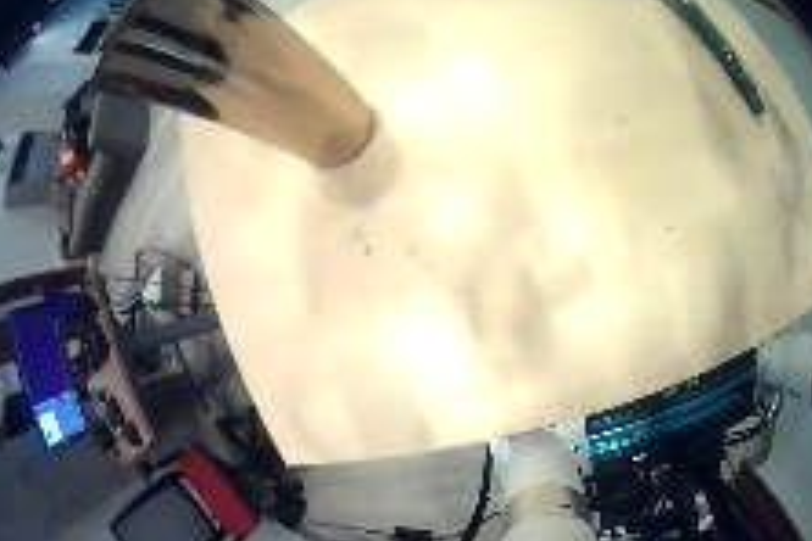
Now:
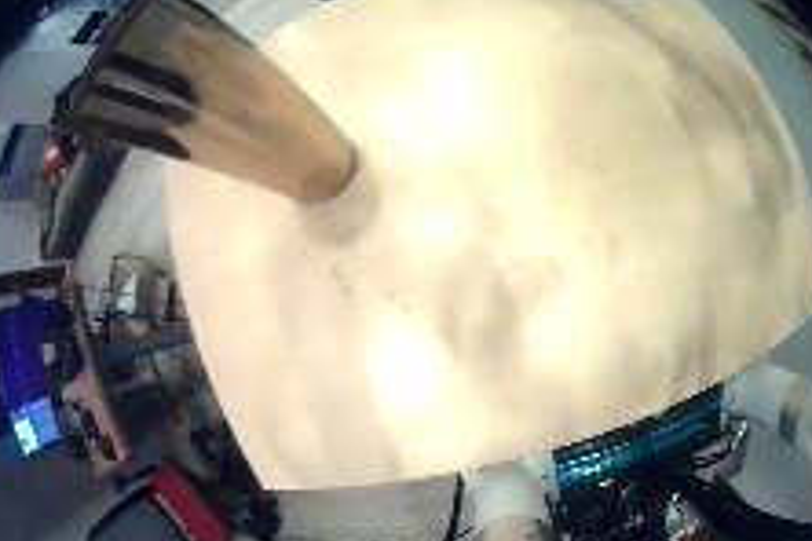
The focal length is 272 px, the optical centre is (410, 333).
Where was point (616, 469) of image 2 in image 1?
[649, 442]
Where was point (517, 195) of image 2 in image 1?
[540, 153]
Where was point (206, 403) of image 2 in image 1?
[233, 390]
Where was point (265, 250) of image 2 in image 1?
[289, 221]
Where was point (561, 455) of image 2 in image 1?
[593, 424]
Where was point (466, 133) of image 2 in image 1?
[485, 96]
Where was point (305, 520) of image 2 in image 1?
[331, 506]
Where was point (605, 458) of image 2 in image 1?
[638, 430]
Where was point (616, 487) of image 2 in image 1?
[646, 466]
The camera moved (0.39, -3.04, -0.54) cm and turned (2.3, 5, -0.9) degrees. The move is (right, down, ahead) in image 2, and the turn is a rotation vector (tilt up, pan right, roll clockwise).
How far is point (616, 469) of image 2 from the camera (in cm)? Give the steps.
Match in image 1: (649, 442)
Lens distortion: too large to triangulate
Depth ~ 34.9 cm
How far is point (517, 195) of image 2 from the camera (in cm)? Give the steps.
Match in image 1: (540, 153)
Lens distortion: too large to triangulate
Depth ~ 26.6 cm
